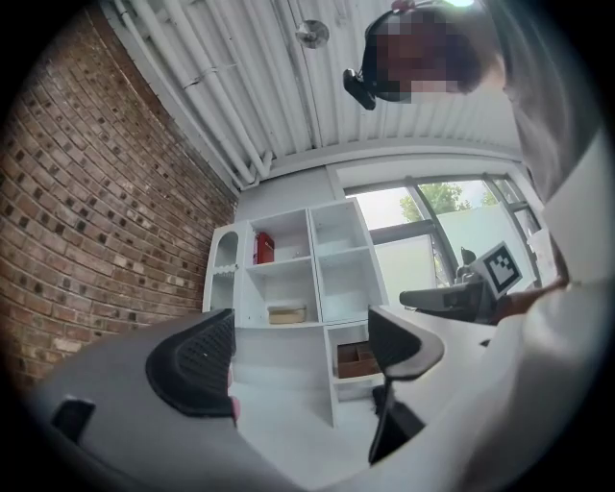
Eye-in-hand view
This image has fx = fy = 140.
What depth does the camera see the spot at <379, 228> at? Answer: 141cm.
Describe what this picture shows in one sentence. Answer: A wide-angle view past an open gripper shows a white shelving unit with a few items on it, a brick wall on the left, windows on the right, and a person with a blurred face leaning in at the top right.
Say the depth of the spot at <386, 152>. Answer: 136cm.
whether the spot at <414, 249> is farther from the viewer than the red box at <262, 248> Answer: Yes.
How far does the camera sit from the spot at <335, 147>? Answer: 144cm.
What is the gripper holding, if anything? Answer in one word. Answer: Nothing
